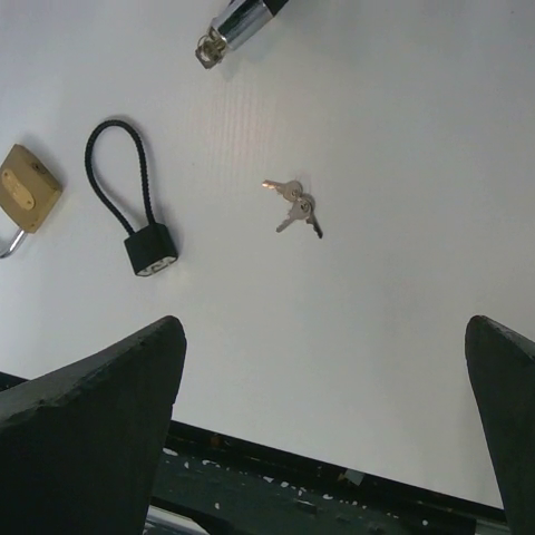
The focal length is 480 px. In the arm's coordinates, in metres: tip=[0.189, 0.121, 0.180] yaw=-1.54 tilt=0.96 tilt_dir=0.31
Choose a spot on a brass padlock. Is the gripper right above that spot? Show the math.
Brass padlock: pixel (23, 186)
Where the gripper would land: (423, 299)
Offset right in the image ~ -0.340 m
Offset up in the image ~ 0.096 m
Image right, in the arm's axes = (cos(yaw), sin(yaw)) = (cos(-1.54), sin(-1.54)) = (0.031, -1.000)
Image up, in the arm's axes = (-sin(yaw), cos(yaw)) = (1.000, 0.031)
Move = offset right * image right + offset up * image up = -0.340 * (0.031, -1.000) + 0.096 * (1.000, 0.031) = (0.085, 0.343) m
Goal = tip + move = (0.189, 0.121) + (0.085, 0.343) = (0.274, 0.464) m
Length of the move = sqrt(0.085**2 + 0.343**2) = 0.353 m
Lined up (within 0.02 m)? 0.353 >= 0.02, so no
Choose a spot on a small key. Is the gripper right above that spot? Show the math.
Small key: pixel (290, 188)
Where the gripper would land: (423, 299)
Offset right in the image ~ -0.094 m
Offset up in the image ~ 0.079 m
Image right, in the arm's axes = (cos(yaw), sin(yaw)) = (cos(-1.54), sin(-1.54)) = (0.031, -1.000)
Image up, in the arm's axes = (-sin(yaw), cos(yaw)) = (1.000, 0.031)
Move = offset right * image right + offset up * image up = -0.094 * (0.031, -1.000) + 0.079 * (1.000, 0.031) = (0.076, 0.096) m
Goal = tip + move = (0.189, 0.121) + (0.076, 0.096) = (0.265, 0.217) m
Length of the move = sqrt(0.076**2 + 0.096**2) = 0.122 m
Lined up (within 0.02 m)? 0.122 >= 0.02, so no
